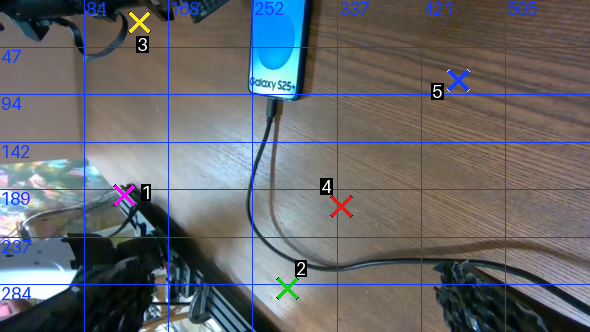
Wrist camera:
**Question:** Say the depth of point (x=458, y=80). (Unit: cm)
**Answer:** 20.1

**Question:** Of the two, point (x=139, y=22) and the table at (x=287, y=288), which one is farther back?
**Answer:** point (x=139, y=22)

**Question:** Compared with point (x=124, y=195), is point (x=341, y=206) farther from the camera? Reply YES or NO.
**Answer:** NO.

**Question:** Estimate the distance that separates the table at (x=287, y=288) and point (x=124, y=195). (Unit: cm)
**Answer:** 44.2

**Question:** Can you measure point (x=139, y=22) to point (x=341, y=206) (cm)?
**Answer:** 48.0

